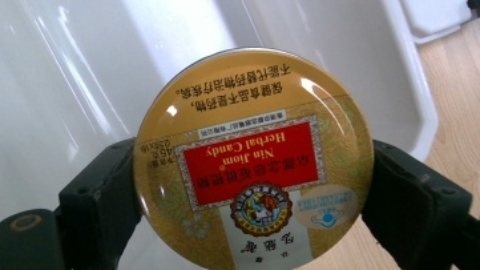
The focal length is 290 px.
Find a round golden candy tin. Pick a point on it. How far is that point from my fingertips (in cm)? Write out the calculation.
Where the fingertips would meet: at (247, 156), depth ≈ 11.2 cm
Round golden candy tin: at (254, 150), depth ≈ 7.6 cm
Forward = object depth - fingertip depth = 7.6 - 11.2 = -3.6 cm
Right of the fingertips ≈ -0.1 cm
Down from the fingertips ≈ -0.3 cm
Distance = √(forward² + right² + down²) = √((-3.6)² + (-0.1)² + (-0.3)²) = 3.6 cm
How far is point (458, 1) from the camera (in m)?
0.249
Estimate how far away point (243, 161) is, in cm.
7.7
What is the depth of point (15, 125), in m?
0.214
